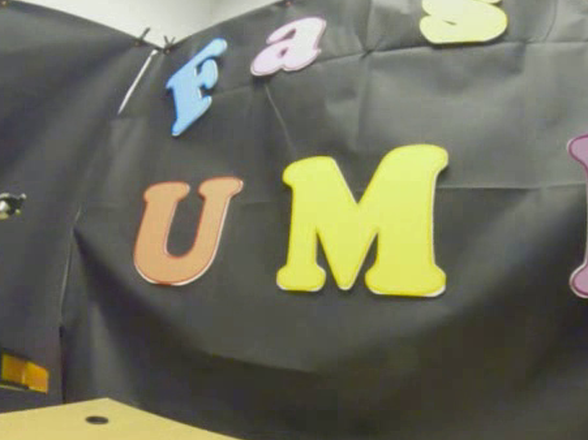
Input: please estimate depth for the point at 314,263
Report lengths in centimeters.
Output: 79.8cm.
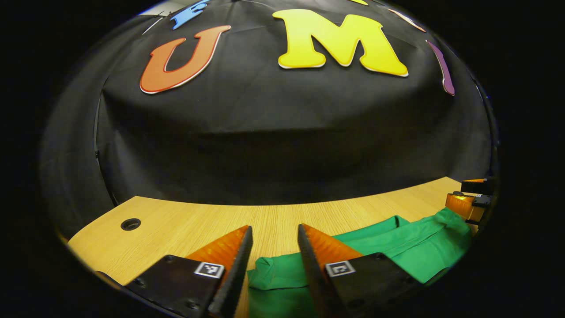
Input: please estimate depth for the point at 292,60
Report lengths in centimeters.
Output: 25.4cm.
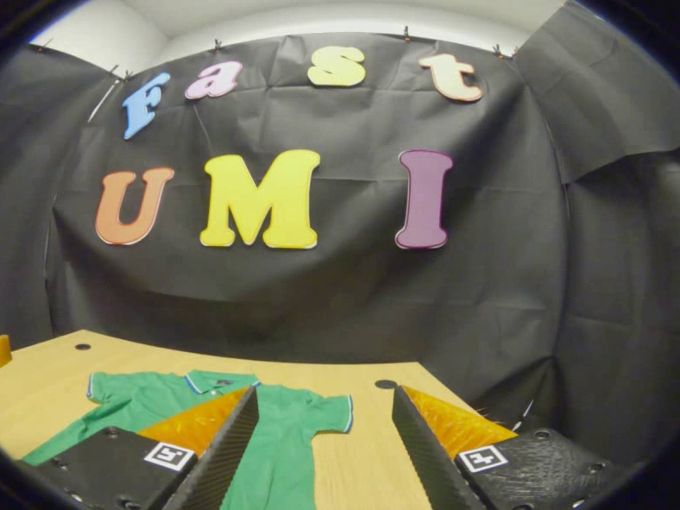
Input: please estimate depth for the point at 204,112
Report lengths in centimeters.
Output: 75.5cm.
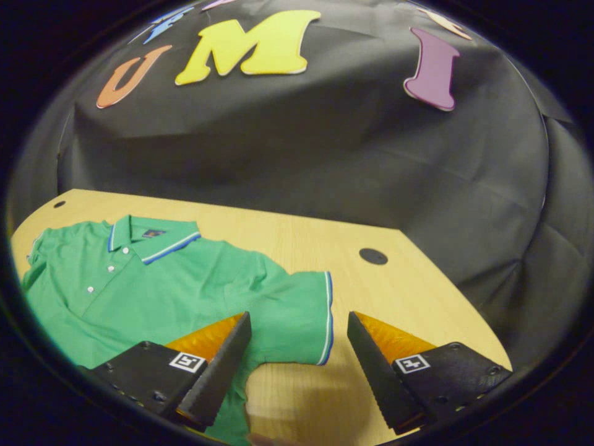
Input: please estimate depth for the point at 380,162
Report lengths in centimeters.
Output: 38.2cm.
